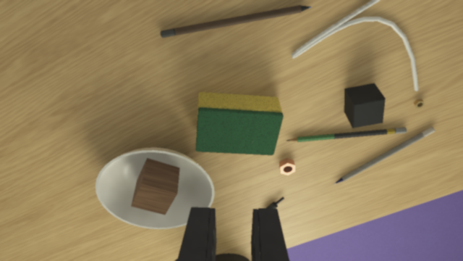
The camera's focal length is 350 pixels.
the pen seen at (233, 21) or the block seen at (156, 186) nearest fingertips ... pen
the cube seen at (364, 105) vs the bowl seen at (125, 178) nearest fingers ... cube
distance from camera to the sponge seen at (238, 123) (inches) ... 14.5
forward TCP travel left to the pencil seen at (349, 135) (inches) ... 10.1
the spot at (401, 101) depth (inches) ... 16.0
range to the nut seen at (288, 169) from gripper tips (inches) ... 13.2
fingertip-to-sponge seen at (238, 123) lateral offset (inches; count right as positive) ... 0.1
